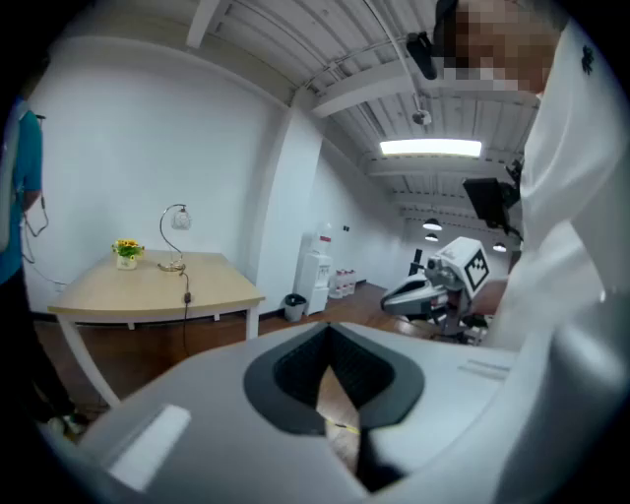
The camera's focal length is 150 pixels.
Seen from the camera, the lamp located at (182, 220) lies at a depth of 69 cm.
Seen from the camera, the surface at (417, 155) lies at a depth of 215 cm.
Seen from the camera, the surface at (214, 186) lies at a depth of 115 cm.
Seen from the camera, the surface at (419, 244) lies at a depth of 473 cm.
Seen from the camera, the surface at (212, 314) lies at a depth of 53 cm.
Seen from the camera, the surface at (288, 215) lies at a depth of 158 cm.
